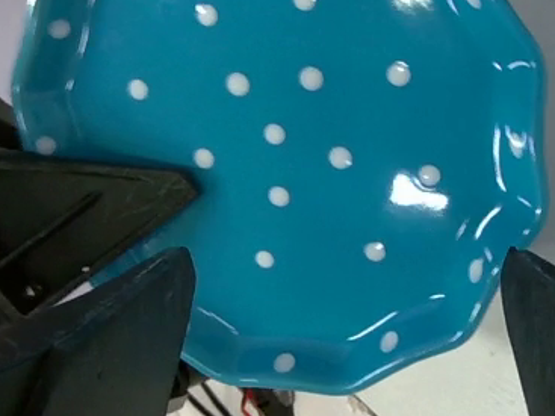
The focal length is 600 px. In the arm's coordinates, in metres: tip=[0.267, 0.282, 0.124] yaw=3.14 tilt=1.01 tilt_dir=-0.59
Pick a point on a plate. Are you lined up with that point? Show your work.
Plate: at (291, 106)
Going straight down, the gripper lands at: (523, 193)
Error right in the picture: about -0.069 m
Error up in the picture: about 0.021 m
Picture right, in the arm's axes = (cos(yaw), sin(yaw)) = (cos(3.14), sin(3.14)) = (-1.000, 0.002)
Picture up, in the arm's axes = (-sin(yaw), cos(yaw)) = (-0.002, -1.000)
Move = error right * picture right + error up * picture up = -0.069 * (-1.000, 0.002) + 0.021 * (-0.002, -1.000) = (0.069, -0.021) m
Goal = tip + move = (0.267, 0.282) + (0.069, -0.021) = (0.336, 0.261) m
Distance to move = sqrt(0.069^2 + (-0.021)^2) = 0.072 m
Lined up (within 0.02 m)? 0.072 >= 0.02, so no
